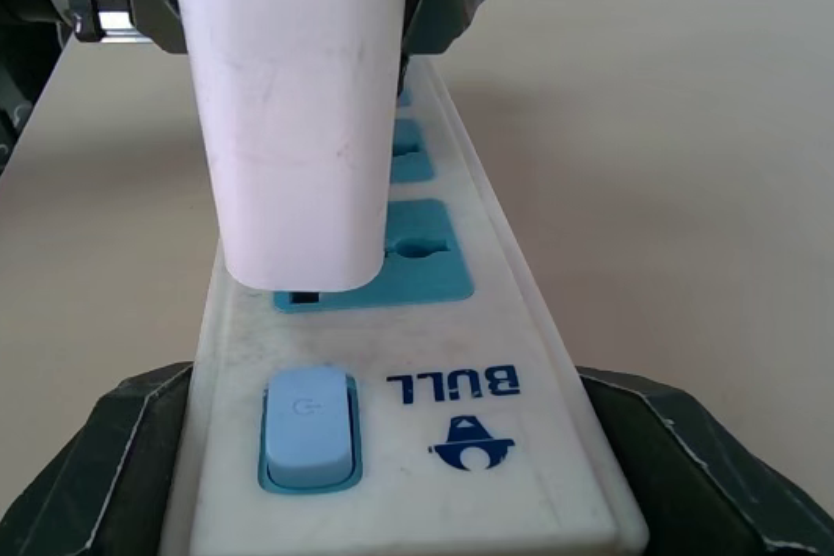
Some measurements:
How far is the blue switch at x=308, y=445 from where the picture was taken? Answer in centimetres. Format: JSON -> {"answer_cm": 7.6}
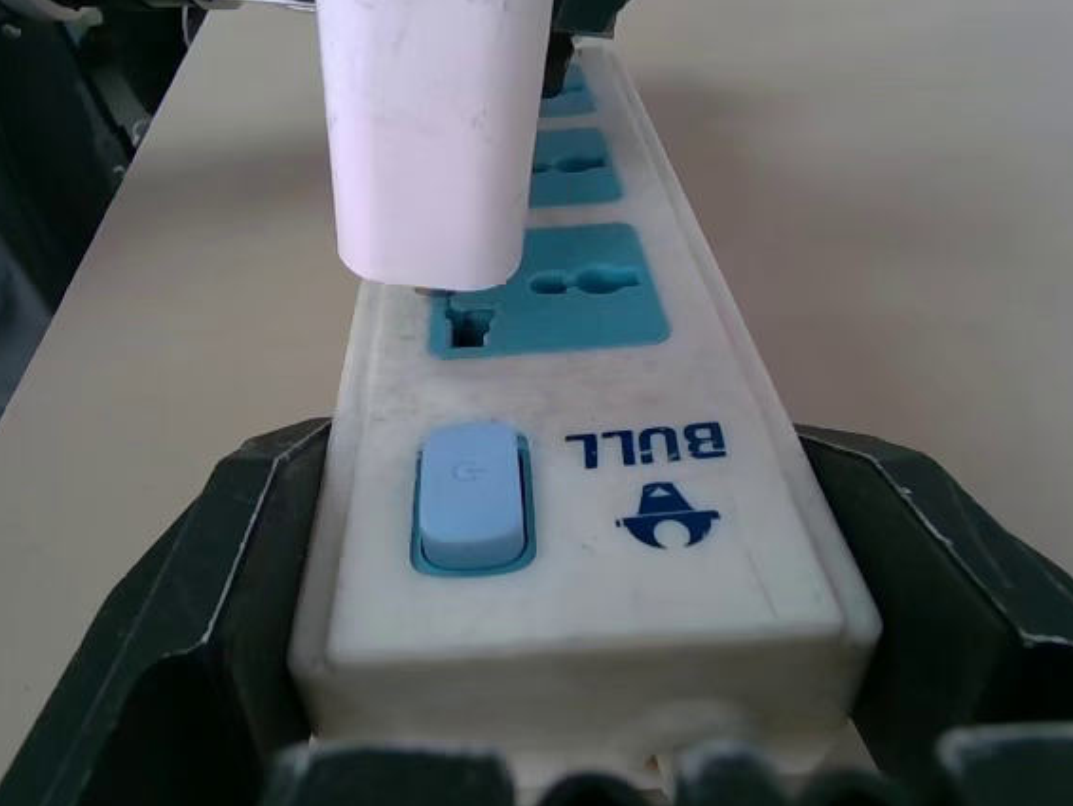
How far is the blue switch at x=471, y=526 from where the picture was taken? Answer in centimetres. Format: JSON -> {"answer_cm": 7.3}
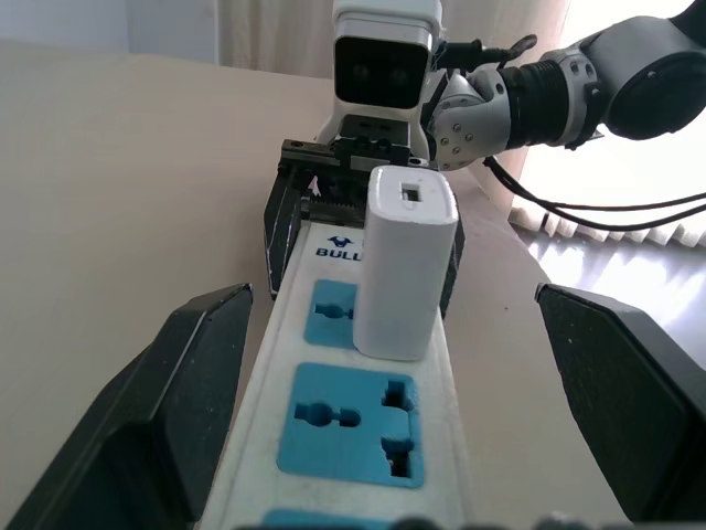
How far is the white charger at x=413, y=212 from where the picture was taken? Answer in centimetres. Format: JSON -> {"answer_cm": 10.5}
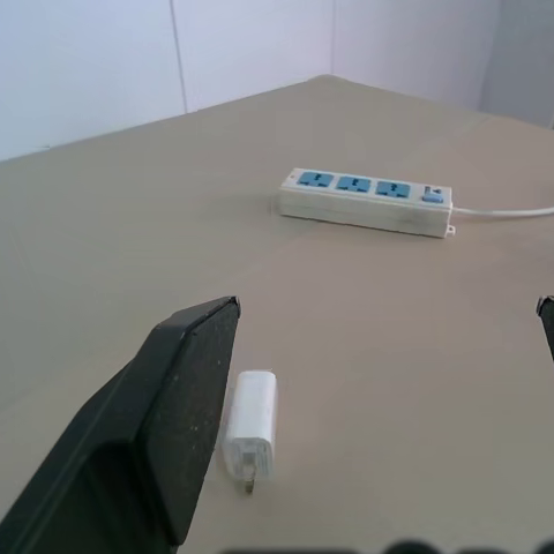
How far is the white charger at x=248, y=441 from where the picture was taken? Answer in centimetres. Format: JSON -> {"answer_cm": 23.7}
